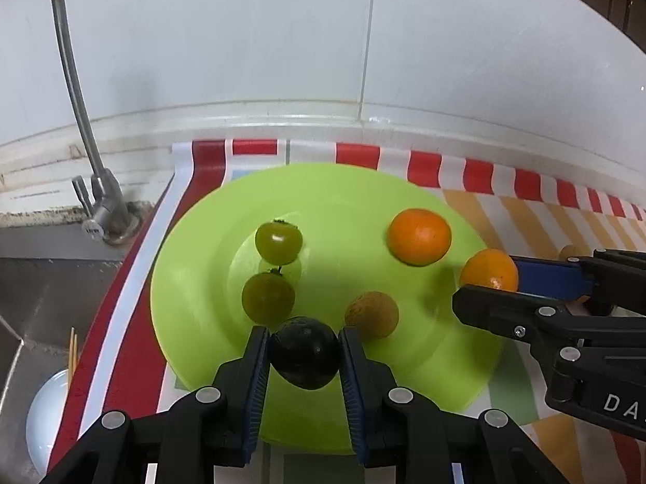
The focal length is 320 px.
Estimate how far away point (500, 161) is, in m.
0.289
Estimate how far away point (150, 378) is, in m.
0.149
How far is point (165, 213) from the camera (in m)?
0.245
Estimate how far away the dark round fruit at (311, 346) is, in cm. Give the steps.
Real size ≈ 2.4 cm
Opposite edges: (282, 376), (330, 328)
Size in pixels = sqrt((330 - 282)^2 + (376 - 328)^2) = 68 px
Depth = focal length * real size / size in pixels = 320 * 2.4 / 68 = 11.3 cm
